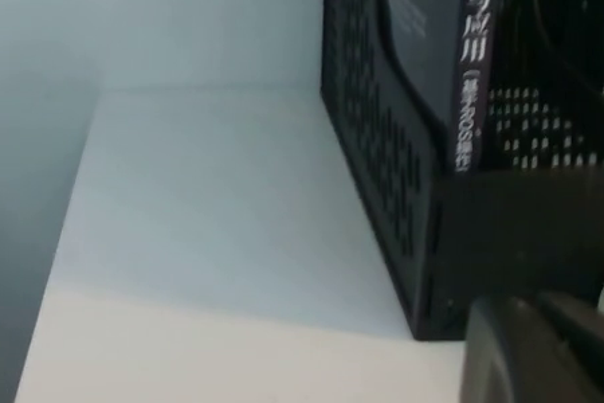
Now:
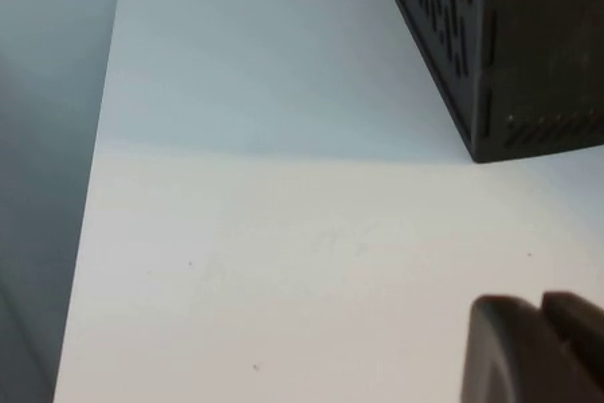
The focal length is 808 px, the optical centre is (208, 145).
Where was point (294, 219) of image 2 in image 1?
[238, 380]
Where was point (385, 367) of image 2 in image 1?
out of view
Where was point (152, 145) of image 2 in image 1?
[107, 288]
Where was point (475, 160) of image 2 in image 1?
[416, 338]
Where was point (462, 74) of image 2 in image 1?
[407, 254]
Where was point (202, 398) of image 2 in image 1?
out of view
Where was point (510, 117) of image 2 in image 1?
[449, 302]
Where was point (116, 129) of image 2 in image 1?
[73, 268]
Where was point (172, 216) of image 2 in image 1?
[119, 364]
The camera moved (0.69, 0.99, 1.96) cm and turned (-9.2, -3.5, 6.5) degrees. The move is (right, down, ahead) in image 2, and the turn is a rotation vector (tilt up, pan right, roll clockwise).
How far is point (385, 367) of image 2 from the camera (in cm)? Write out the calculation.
In image 1: out of view, so can't triangulate
Estimated depth ≈ 29.9 cm
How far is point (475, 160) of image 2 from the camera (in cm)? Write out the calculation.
In image 1: (416, 338)
Lens distortion: small
Without the rotation = (416, 338) rotated by (9.2, 3.5, -6.5) degrees = (477, 180)
Shift in y = 180 − 160 = 20 px
Pixels from centre = 180 − 145 = 35 px
Depth = (focal length × move down − pixels from centre × move ahead) / shift = (808 × 0.99 − 35 × 1.96) / 20 = (799.92 − 68.6) / 20 = 731.32 / 20 = 36.6 cm
